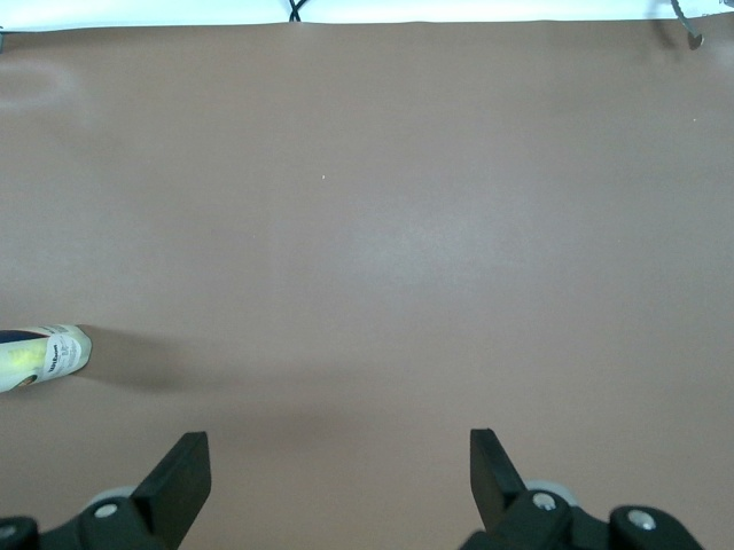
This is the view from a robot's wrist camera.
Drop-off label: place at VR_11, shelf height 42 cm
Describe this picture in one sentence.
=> Two black gripper fingers reach in from the bottom over a mostly bare brownish surface, with a printed cylindrical container partly in view at the left and a bright strip along the top.
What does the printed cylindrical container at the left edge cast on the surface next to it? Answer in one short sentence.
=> It casts a dark shadow on the surface to its right.
Find the depth of point column 539, row 124. In m, please. Tell me briefly.
=> Roughly 0.665 m from the viewpoint.
What distance separates the can seen at column 40, row 353 from the camera, in m? Tell me briefly.
=> 0.546 m or so.
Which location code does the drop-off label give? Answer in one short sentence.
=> The label gives the location code VR_11.
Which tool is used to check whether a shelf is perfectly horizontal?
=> A spirit level
How far from the camera would you say point column 59, row 391 is, in m? Tell me briefly.
=> About 0.645 m from the camera.
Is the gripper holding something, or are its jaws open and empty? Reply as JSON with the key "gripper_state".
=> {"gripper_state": "open and empty"}
